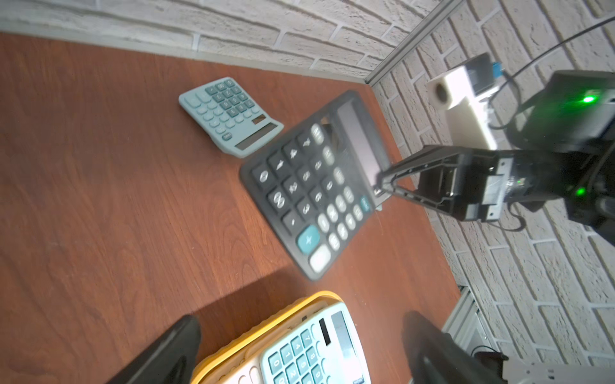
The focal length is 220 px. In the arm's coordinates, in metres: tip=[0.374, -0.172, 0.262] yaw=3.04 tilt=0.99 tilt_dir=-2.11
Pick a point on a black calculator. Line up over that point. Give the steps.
Black calculator: pixel (304, 178)
Spot straight below the gripper: (199, 301)
Error right in the image ≈ 0.034 m
Error up in the image ≈ 0.097 m
Image right, in the arm's axes = (cos(yaw), sin(yaw)) = (cos(3.04), sin(3.04)) = (-0.995, 0.101)
Image up, in the arm's axes = (-sin(yaw), cos(yaw)) = (-0.101, -0.995)
Move = error right · image right + error up · image up = 0.034 · (-0.995, 0.101) + 0.097 · (-0.101, -0.995) = (-0.044, -0.093) m
Target = tip + move = (0.374, -0.172) + (-0.044, -0.093) = (0.330, -0.265) m
Length of the move = √((-0.044)² + (-0.093)²) = 0.103 m
Lined up before moving (within 0.02 m)? 0.103 ≥ 0.02, so no
